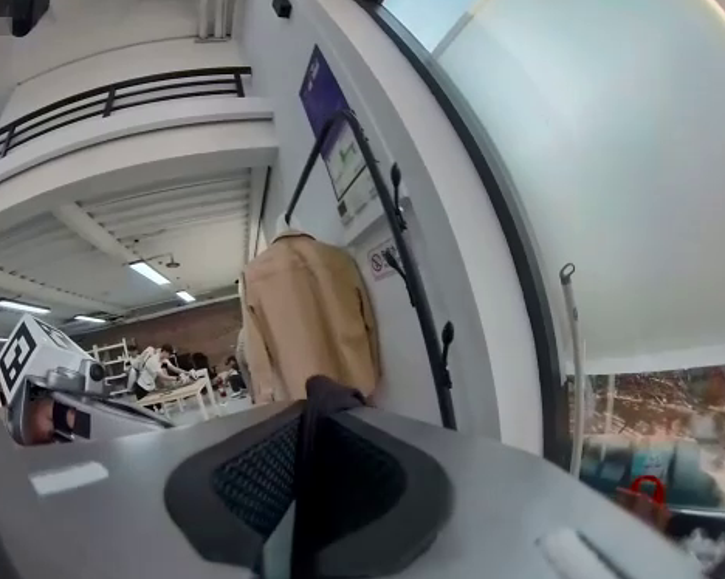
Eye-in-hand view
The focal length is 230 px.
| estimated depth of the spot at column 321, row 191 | 44 inches |
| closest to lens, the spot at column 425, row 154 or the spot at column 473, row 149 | The spot at column 425, row 154 |
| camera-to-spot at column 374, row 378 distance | 39 inches |
